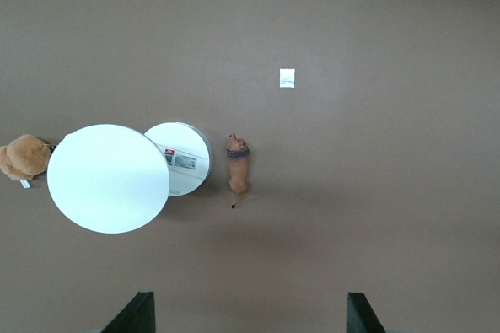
(1) Please estimate how far the small white paper square near (287, 77) lies ahead of the gripper tips along its pointing axis. Answer in centimeters. Just the number.
Solution: 38.1
(2) Relative to the hand, does the small white paper square near (287, 77) fall on the left or right?
Solution: right
(3) wrist view, how much up or down to line the jaws with the small white paper square near (287, 77) in centimeters? Just the number. Count down as positive.
Solution: -18.9
